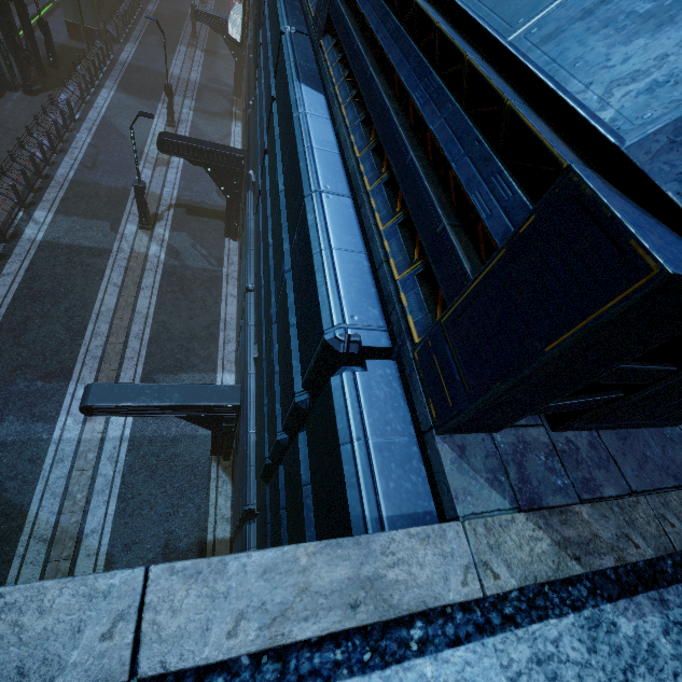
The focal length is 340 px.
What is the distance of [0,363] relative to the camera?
12.3 m

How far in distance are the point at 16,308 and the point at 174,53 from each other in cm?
2919

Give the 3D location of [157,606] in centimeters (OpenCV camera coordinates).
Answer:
(-57, 83, 108)

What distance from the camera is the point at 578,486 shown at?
1.87 meters

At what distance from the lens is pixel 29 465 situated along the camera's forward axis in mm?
10908

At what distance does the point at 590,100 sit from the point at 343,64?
3.82 metres

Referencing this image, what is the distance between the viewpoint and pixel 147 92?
2529 centimetres

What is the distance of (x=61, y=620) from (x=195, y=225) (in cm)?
2078

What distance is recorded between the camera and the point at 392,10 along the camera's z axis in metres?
2.86

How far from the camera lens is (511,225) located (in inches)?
56.6

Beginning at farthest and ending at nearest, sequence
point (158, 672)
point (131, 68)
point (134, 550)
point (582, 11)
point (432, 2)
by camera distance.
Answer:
point (131, 68)
point (134, 550)
point (432, 2)
point (582, 11)
point (158, 672)

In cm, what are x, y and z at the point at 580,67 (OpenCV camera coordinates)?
(91, -104, 130)

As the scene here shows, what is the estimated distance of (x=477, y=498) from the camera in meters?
1.65

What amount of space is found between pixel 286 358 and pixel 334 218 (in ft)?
4.72

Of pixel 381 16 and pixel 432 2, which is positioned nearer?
pixel 432 2

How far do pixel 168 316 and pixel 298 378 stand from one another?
47.3 feet

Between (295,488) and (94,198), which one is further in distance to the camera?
(94,198)

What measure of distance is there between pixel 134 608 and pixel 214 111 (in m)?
33.0

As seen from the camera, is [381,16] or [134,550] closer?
[381,16]

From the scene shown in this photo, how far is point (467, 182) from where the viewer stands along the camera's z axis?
66.5 inches

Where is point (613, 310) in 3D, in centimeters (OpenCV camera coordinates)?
(80, -9, 101)

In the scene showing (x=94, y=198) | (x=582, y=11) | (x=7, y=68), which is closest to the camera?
(x=582, y=11)

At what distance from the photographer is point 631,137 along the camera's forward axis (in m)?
1.09
